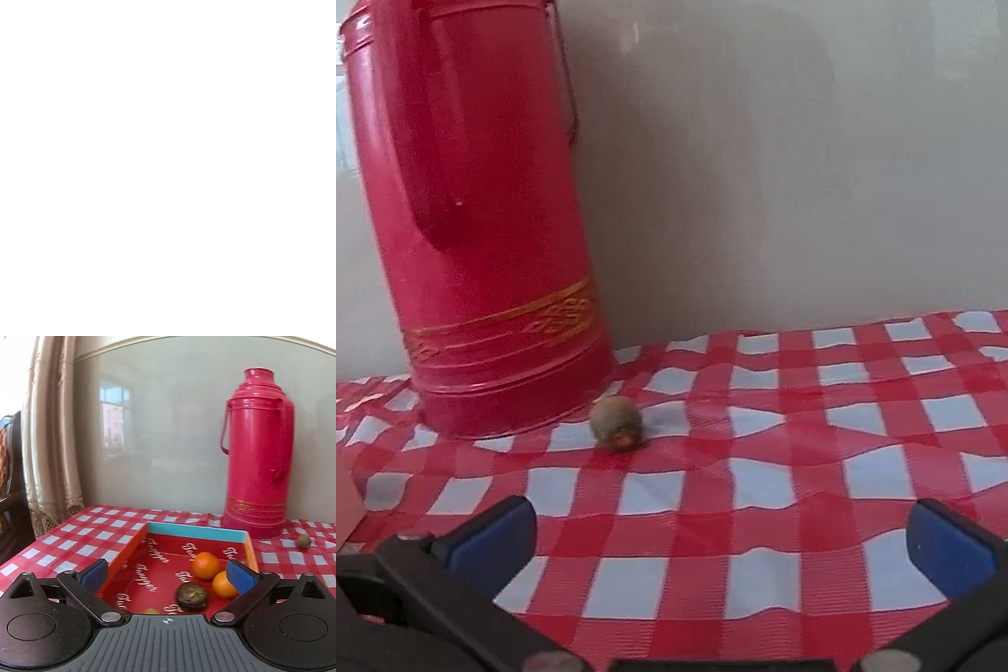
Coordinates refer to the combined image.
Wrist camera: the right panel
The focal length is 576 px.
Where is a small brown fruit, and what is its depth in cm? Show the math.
Position in the image: (619, 422)
Edge pixels: (610, 395), (621, 453)
Apparent size = √((621 − 610)² + (453 − 395)²) = 59 px
True size ≈ 3.2 cm
Depth = focal length × true size ÷ apparent size = 576 × 3.2 ÷ 59 = 31.2 cm
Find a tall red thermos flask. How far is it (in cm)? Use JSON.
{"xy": [484, 168], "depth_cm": 29.1}
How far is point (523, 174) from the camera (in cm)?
31.2
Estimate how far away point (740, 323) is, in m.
0.468
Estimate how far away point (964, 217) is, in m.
0.420
